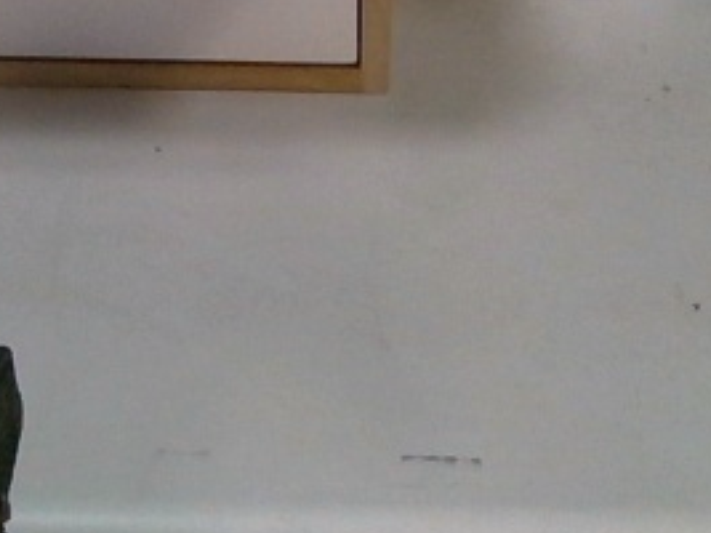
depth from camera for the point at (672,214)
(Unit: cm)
It's about 37.6 centimetres away.
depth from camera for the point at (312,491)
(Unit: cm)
It's about 28.1 centimetres away.
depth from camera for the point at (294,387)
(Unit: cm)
It's about 31.0 centimetres away.
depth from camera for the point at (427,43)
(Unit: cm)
It's about 47.7 centimetres away.
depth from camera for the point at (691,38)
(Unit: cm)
It's about 48.2 centimetres away.
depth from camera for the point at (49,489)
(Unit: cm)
It's about 28.1 centimetres away.
